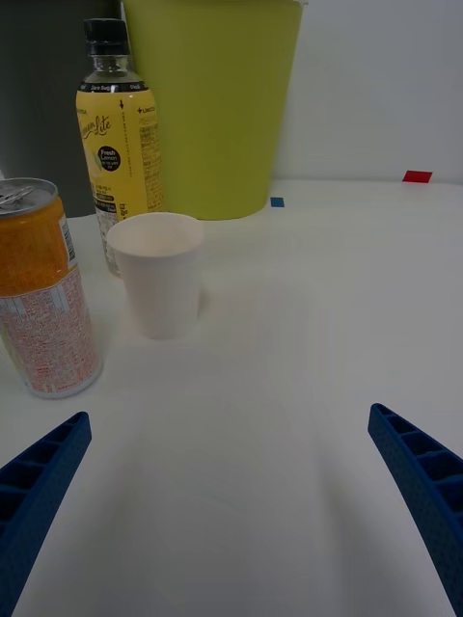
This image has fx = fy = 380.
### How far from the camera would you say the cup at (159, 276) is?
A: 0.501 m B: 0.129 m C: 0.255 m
C

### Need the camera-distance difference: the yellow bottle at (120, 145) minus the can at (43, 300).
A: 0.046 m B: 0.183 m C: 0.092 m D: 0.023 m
C

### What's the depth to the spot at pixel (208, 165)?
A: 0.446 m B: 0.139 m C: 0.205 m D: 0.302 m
A

